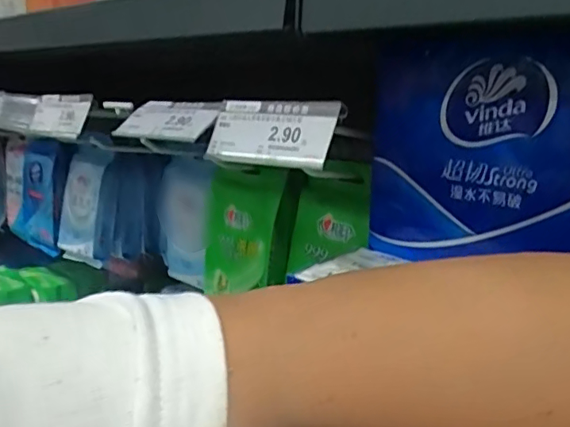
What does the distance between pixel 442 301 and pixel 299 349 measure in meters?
0.048

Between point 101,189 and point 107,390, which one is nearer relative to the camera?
point 107,390

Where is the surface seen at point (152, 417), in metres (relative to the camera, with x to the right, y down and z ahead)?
(-0.036, 0.055, 0.147)

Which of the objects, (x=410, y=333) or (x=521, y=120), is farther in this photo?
(x=521, y=120)

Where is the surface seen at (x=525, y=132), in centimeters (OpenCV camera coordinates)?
(13.3, -4.5, 30.1)

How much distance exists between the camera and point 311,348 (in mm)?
167

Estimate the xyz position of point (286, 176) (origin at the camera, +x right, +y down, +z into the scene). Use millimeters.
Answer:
(1, -30, 442)

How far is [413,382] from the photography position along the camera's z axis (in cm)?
16.4

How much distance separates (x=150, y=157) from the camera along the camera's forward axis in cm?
59.5

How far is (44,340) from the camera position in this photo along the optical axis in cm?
15.5

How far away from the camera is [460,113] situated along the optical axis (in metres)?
0.326

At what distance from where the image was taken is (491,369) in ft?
0.544

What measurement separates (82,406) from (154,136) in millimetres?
286

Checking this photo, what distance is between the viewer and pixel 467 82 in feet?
1.043

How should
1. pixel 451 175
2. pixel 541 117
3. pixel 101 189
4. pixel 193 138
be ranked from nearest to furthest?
1. pixel 541 117
2. pixel 451 175
3. pixel 193 138
4. pixel 101 189

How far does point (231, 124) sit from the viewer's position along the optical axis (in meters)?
0.375

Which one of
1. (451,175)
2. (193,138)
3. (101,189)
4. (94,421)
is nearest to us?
(94,421)

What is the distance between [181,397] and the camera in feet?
0.498

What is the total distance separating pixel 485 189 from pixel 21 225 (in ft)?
2.042

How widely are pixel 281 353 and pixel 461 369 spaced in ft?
0.181

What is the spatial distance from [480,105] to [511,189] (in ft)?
0.170

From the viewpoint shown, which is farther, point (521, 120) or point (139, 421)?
point (521, 120)

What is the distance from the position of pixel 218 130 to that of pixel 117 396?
0.256 meters
